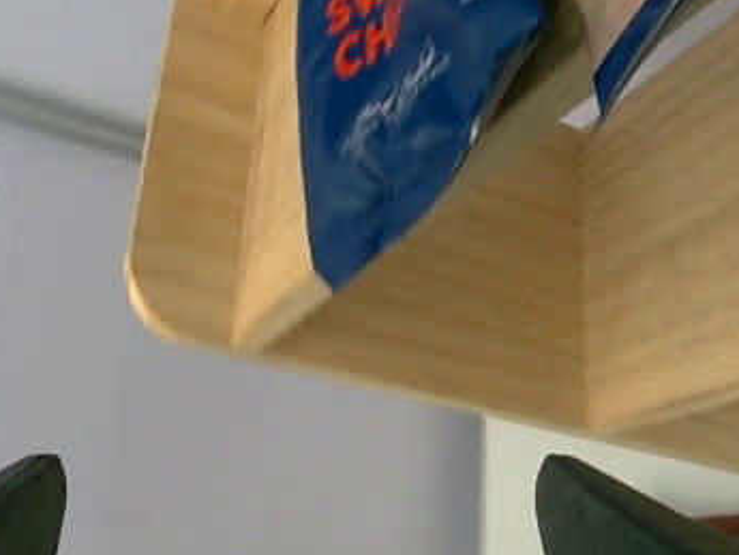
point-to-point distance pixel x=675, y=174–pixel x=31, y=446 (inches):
22.8
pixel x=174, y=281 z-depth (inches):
15.0
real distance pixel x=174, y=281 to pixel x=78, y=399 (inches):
17.6
